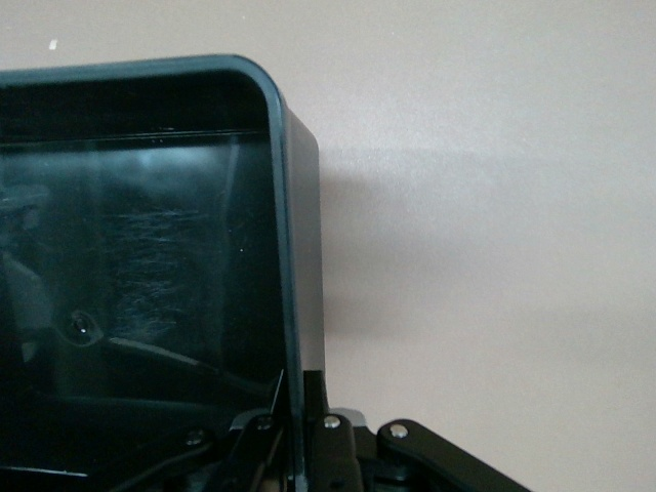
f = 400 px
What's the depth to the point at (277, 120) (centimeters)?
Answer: 10.2
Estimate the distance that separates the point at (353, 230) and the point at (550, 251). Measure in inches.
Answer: 5.4
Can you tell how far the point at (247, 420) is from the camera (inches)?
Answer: 5.0
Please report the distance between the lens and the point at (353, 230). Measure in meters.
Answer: 0.270
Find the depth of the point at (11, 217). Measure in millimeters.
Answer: 235
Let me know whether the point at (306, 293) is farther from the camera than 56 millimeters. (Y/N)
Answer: Y
